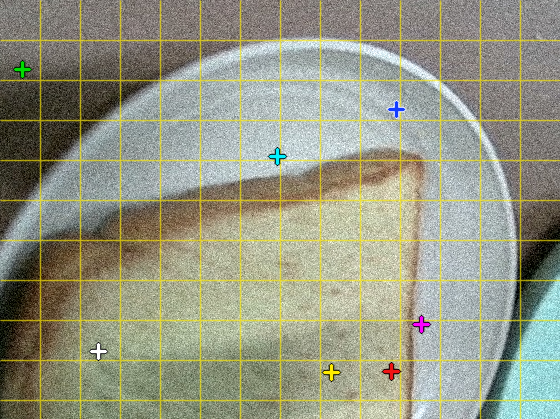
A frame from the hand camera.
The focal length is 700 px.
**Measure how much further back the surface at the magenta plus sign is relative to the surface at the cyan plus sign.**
The gap is 4.9 cm.

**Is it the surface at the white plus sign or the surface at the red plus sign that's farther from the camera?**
The surface at the red plus sign, I'd say.

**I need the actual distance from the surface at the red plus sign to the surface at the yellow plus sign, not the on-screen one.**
It's about 2.7 cm.

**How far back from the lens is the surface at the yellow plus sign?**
The depth is 23.5 cm.

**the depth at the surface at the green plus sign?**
18.7 cm.

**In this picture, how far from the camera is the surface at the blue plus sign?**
23.0 cm or so.

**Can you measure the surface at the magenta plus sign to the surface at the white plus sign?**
I get 13.2 cm.

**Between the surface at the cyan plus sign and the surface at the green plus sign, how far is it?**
Approximately 7.9 cm.

